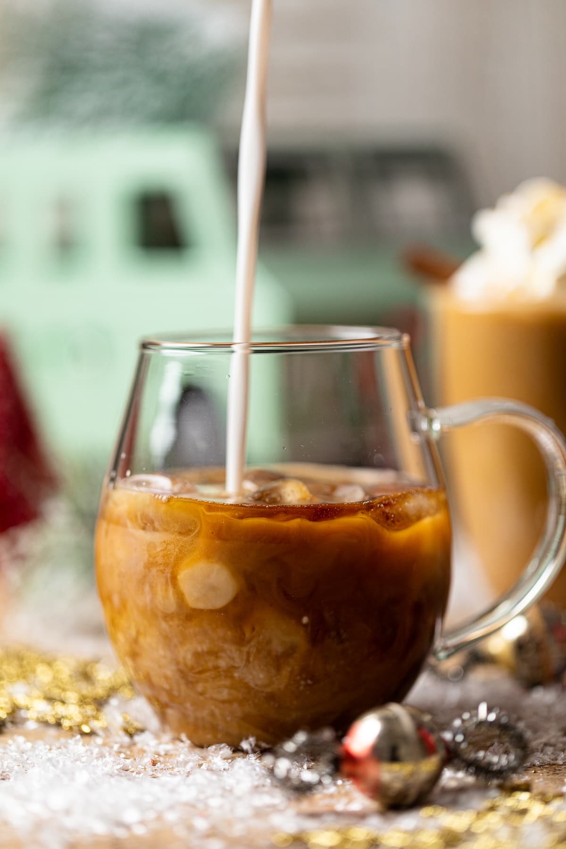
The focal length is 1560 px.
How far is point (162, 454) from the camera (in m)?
0.409
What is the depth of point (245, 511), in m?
0.386
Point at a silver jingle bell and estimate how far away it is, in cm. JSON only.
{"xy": [394, 755], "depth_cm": 36.2}
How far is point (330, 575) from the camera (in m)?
0.387
